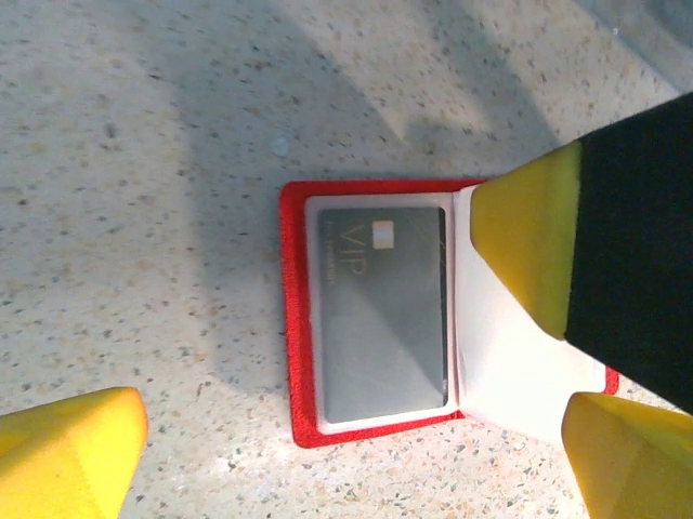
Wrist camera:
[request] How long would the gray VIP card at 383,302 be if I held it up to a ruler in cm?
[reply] 8.4
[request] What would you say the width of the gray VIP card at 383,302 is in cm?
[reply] 5.3
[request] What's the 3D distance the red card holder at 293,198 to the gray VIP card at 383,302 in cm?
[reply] 5.5
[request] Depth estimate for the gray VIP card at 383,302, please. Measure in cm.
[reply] 17.1
